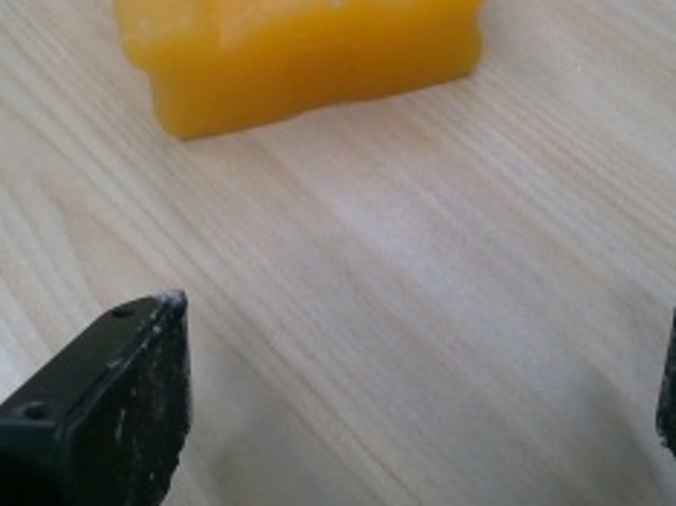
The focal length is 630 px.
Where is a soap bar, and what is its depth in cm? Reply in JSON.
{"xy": [281, 24], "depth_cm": 11.0}
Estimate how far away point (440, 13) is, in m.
0.117
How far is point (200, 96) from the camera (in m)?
0.121
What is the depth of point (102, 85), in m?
0.142
